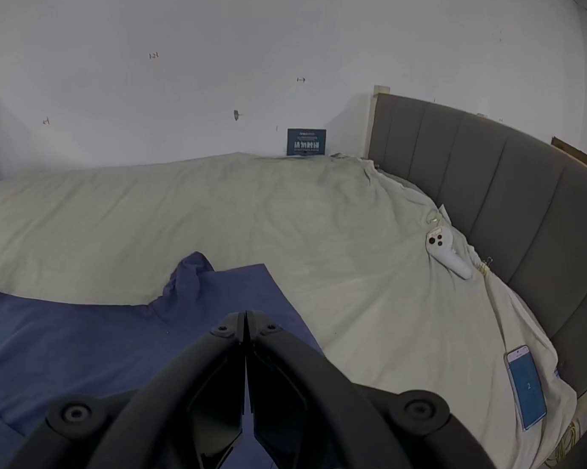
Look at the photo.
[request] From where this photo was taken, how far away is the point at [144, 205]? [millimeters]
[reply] I'd estimate 568 mm.
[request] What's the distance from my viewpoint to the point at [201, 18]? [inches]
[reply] 24.8 in or so.
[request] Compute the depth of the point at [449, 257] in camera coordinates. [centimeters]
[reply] Around 44.7 cm.
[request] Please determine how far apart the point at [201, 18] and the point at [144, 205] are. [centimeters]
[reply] Approximately 77.4 cm.
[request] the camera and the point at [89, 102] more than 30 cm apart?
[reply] yes
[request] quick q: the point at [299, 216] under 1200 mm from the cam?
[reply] yes
